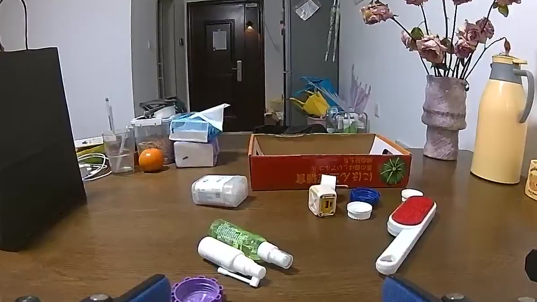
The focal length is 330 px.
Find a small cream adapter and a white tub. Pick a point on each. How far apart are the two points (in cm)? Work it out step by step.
Small cream adapter: pixel (322, 202), depth ≈ 52.7 cm
White tub: pixel (219, 190), depth ≈ 55.7 cm
Gap in the image plane ≈ 17.1 cm
Depth gap = 55.7 − 52.7 = 3.0 cm
Straight-line distance = √(gap in the image plane² + depth gap²) = √(17.1² + 3.0²) = 17.4 cm
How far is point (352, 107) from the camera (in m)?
2.82
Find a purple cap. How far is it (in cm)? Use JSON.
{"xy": [198, 295], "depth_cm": 33.6}
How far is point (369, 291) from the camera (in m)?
0.35
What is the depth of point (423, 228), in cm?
45.7
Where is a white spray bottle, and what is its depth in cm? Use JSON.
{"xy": [230, 258], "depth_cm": 38.1}
